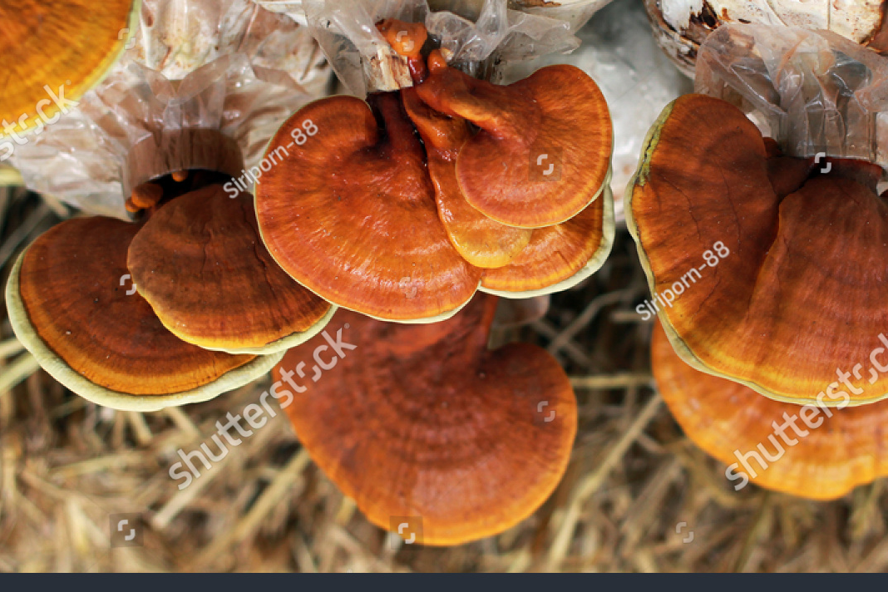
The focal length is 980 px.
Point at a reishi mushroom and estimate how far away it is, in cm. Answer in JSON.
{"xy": [444, 189], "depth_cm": 30.3}
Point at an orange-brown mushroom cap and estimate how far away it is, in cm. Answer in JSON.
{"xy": [838, 429], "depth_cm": 41.5}
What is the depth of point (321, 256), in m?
0.297
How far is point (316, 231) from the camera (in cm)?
29.8
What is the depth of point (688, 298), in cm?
29.9
